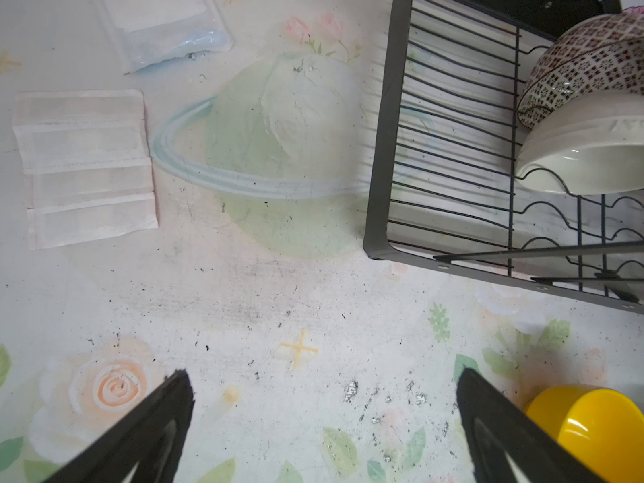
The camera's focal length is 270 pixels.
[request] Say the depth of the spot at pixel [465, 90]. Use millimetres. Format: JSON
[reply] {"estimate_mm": 298}
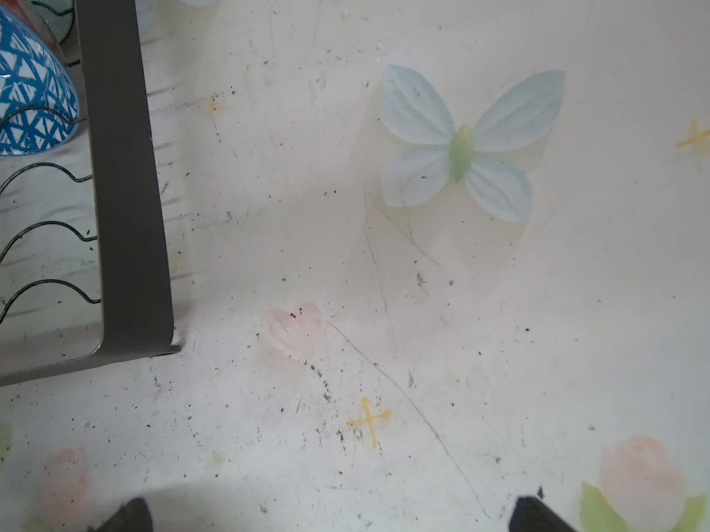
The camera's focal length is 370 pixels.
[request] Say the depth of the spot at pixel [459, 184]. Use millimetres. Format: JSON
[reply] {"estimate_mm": 224}
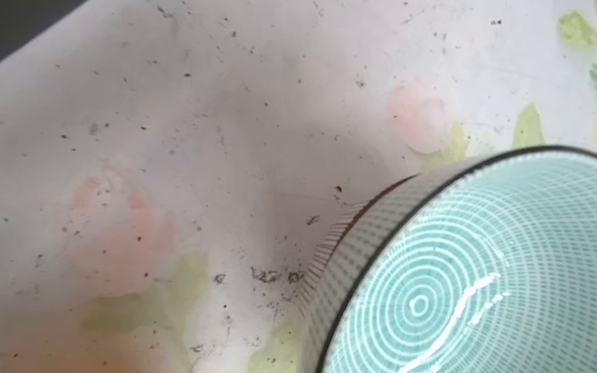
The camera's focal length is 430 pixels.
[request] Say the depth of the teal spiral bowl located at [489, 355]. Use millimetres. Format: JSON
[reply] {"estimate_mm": 149}
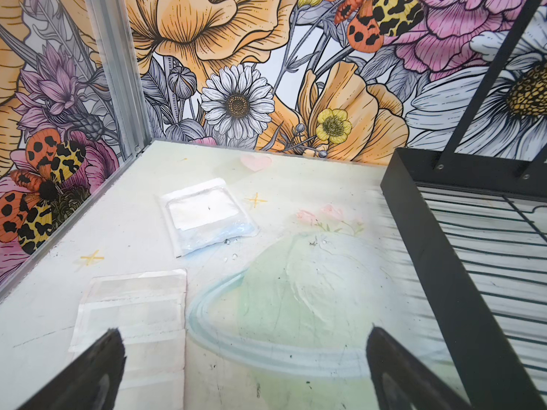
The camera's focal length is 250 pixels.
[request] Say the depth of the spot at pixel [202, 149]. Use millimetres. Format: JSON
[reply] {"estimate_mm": 420}
